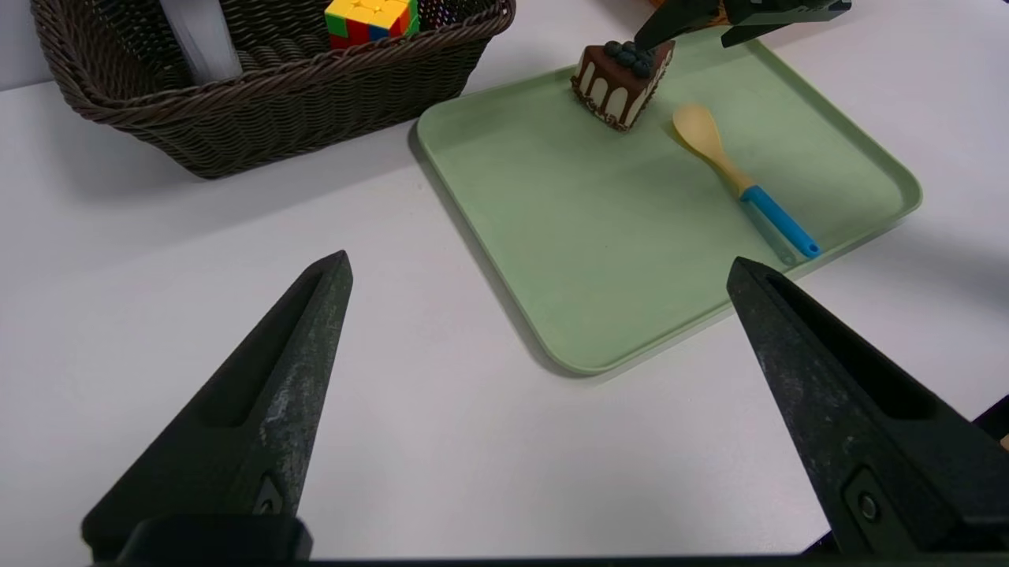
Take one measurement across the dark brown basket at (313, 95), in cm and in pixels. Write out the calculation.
Actual span ≈ 27.1 cm
Edge pixels: (61, 88), (463, 88)
Span in the image = 463 - 61 = 402 px
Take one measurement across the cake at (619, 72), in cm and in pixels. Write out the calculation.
Actual span ≈ 6.9 cm
Edge pixels: (583, 53), (654, 91)
Span in the image = √((654 - 583)² + (91 - 53)²) = 81 px
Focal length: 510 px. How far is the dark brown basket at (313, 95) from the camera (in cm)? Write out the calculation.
Depth = focal length · actual span / span in the image = 510 · 27.1 / 402 = 34.4 cm
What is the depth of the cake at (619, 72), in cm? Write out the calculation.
Depth = focal length · actual span / span in the image = 510 · 6.9 / 81 = 43.4 cm
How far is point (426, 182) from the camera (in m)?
0.41
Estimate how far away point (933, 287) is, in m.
0.40
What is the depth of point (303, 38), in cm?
46.7
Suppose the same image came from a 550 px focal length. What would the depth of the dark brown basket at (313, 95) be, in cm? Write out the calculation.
Depth = focal length · actual span / span in the image = 550 · 27.1 / 402 = 37.1 cm
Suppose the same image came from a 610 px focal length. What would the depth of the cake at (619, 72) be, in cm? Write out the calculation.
Depth = focal length · actual span / span in the image = 610 · 6.9 / 81 = 52.0 cm
